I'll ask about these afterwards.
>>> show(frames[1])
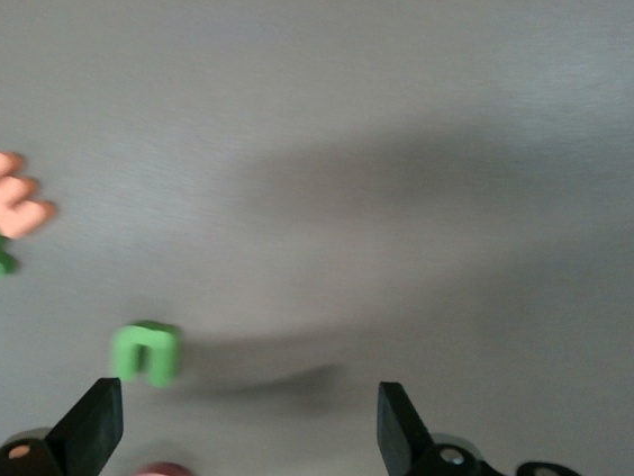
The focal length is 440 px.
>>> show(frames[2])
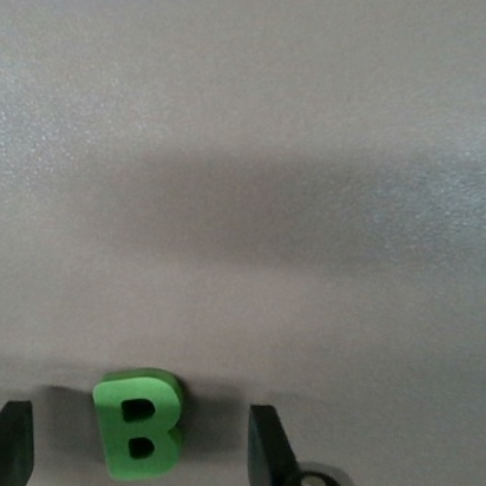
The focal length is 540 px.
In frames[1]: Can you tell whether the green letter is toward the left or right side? left
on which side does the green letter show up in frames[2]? left
